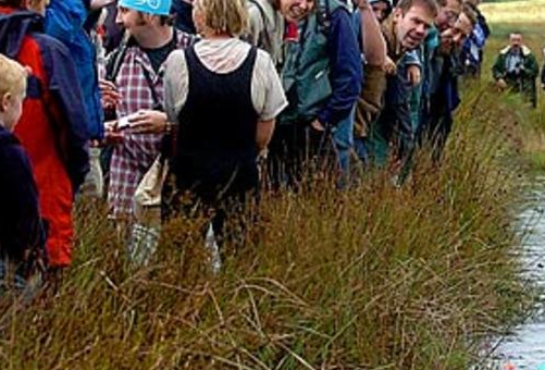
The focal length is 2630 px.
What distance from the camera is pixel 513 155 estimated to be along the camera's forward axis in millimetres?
21978

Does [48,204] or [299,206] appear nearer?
[48,204]

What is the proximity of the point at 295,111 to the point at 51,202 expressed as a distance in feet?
10.8

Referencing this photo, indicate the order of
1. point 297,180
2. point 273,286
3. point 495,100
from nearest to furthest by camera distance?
point 273,286, point 297,180, point 495,100

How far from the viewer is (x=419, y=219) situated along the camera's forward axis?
11205 millimetres

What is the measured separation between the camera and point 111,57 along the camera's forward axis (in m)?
10.6

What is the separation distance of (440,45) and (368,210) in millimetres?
4694

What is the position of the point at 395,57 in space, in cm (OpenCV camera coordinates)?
(62, -65, 1334)

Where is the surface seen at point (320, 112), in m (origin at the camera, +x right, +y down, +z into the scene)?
(0.21, -0.32, 11.63)

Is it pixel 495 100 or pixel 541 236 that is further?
pixel 495 100

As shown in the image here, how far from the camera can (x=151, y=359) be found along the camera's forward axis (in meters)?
7.25

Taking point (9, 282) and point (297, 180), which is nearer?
point (9, 282)

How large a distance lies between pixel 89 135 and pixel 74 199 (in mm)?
648

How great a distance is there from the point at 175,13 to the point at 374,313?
2.29m

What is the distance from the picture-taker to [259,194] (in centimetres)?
1007

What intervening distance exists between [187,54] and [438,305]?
4.77ft

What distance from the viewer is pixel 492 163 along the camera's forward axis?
15172mm

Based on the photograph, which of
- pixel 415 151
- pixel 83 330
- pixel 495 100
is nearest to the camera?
pixel 83 330

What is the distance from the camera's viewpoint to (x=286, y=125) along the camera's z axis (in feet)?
38.2

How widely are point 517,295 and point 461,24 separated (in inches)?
114

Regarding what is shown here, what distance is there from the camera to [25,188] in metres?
7.87

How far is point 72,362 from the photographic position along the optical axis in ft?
22.6

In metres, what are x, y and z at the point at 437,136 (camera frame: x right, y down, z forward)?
(0.89, -0.26, 14.19)
